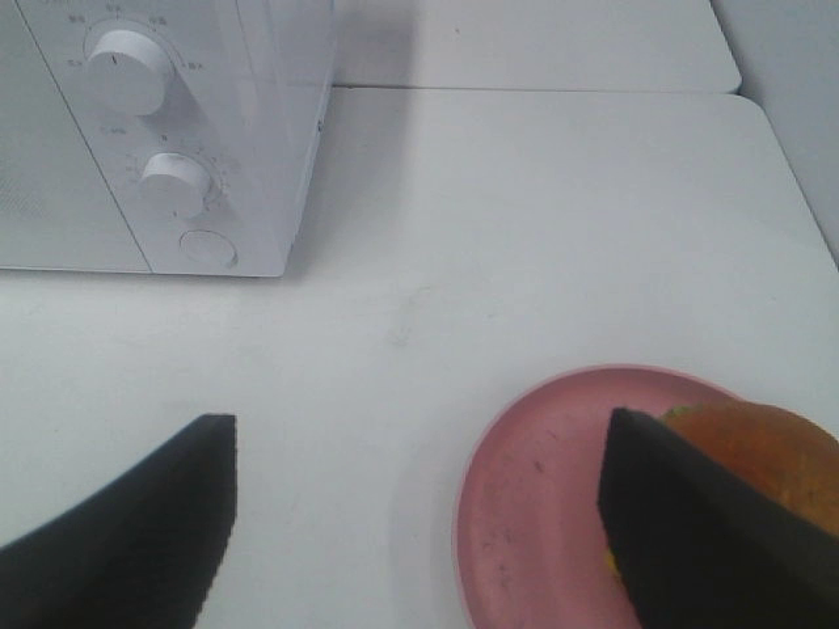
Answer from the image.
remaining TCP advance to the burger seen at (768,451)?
The remaining forward travel before the fingers are even with the burger seen at (768,451) is 13.5 cm.

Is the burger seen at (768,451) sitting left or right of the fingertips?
The burger seen at (768,451) lies to the gripper's right.

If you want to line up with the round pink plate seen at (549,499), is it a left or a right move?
The round pink plate seen at (549,499) is positioned to the gripper's right.

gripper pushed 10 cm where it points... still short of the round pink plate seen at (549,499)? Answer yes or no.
Yes

